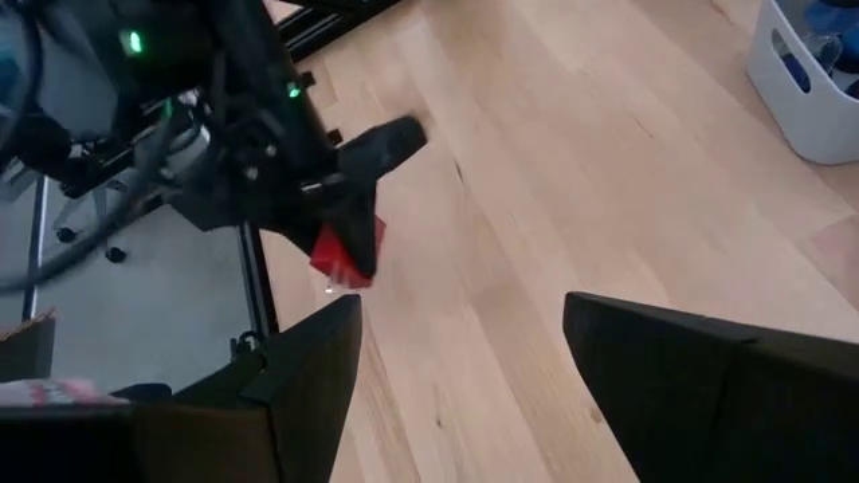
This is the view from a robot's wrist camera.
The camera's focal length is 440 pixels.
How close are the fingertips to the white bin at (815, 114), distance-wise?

33.8 cm

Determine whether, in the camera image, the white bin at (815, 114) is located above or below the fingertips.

above

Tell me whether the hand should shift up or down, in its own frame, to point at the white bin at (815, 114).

up

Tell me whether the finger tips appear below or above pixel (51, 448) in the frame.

above

